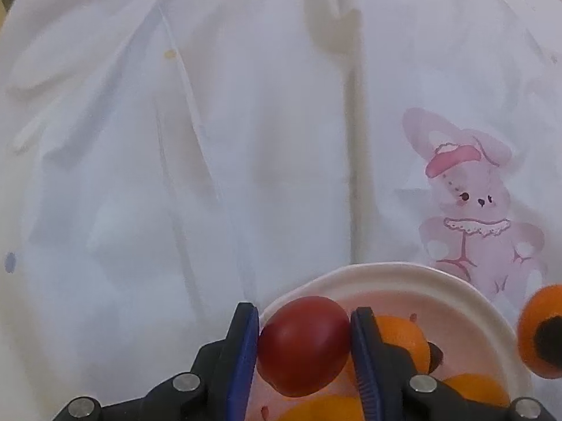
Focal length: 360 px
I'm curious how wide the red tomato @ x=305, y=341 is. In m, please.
About 0.037 m.
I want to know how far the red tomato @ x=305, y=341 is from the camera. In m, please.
About 0.111 m.
